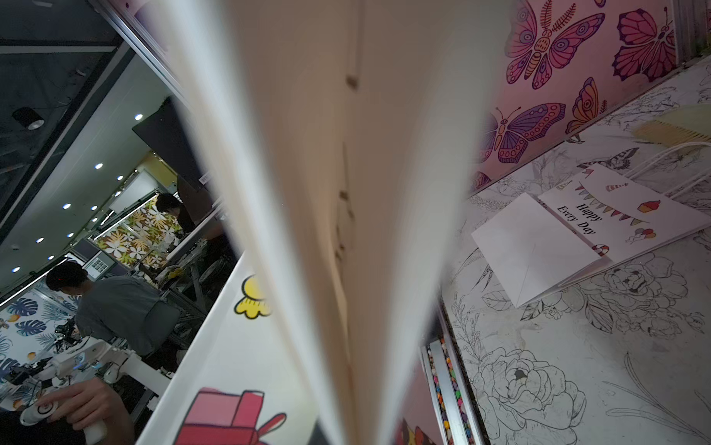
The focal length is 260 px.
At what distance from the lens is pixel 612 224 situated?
441 millimetres

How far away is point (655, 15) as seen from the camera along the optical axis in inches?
23.23

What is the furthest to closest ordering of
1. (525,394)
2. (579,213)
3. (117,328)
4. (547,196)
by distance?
1. (117,328)
2. (547,196)
3. (579,213)
4. (525,394)

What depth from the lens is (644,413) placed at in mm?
294

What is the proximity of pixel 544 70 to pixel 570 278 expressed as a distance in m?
0.495

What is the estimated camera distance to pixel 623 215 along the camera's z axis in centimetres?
43.9

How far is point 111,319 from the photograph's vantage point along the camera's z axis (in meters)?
1.937

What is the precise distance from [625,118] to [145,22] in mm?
1066

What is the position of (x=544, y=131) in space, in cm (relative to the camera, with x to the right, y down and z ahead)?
(50.9, -22.9, 71.0)

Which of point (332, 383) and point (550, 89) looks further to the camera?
point (550, 89)

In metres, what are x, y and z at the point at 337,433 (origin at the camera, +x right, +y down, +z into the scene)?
(-0.004, 0.046, 0.061)

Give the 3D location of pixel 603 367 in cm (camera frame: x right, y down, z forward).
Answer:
(31.4, 17.1, 33.8)

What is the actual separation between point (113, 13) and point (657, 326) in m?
1.066

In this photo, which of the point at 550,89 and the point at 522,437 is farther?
the point at 550,89

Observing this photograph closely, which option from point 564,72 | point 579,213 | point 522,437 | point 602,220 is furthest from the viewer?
point 564,72

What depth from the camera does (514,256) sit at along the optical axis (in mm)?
506

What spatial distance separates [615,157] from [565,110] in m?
0.221

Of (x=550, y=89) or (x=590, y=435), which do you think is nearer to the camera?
(x=590, y=435)

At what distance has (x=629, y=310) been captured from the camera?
1.177 ft

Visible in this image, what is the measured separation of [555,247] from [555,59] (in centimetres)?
45.8

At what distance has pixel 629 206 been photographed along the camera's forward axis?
442 mm

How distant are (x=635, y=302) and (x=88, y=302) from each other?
9.294 ft

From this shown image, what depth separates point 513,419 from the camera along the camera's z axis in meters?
0.356
